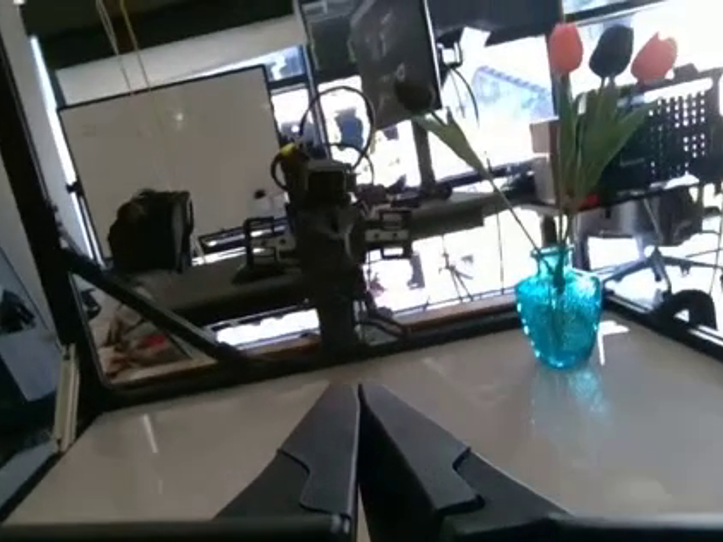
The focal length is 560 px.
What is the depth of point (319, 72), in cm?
345.4
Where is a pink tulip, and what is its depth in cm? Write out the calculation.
Location: (653, 62)
Opposite edges: (640, 79), (673, 37)
Size in the image = sqrt((673 - 640)^2 + (79 - 37)^2) = 53 px
Real size: about 5.0 cm
Distance = focal length * real size / size in the image = 560 * 5.0 / 53 = 52.8 cm
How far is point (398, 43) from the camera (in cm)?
121.2
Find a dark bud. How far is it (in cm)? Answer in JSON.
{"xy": [612, 57], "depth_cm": 51.8}
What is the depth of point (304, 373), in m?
0.77
